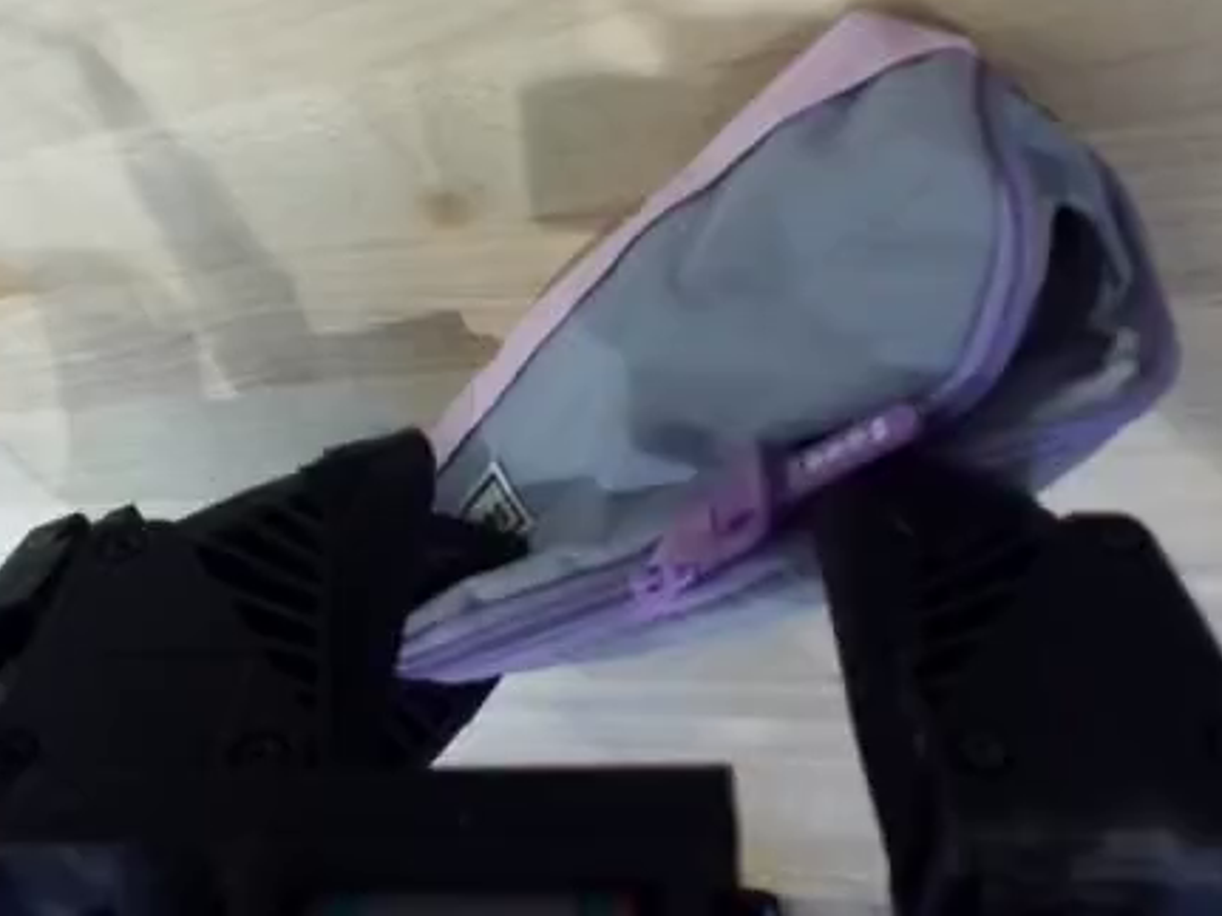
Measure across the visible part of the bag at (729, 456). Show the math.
Real size: about 16.9 cm
Edge pixels: (495, 673), (1073, 141)
Size in pixels = sqrt((1073 - 495)^2 + (673 - 141)^2) = 786 px
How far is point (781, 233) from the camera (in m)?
0.201
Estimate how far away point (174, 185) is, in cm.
30.7
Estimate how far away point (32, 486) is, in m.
0.418
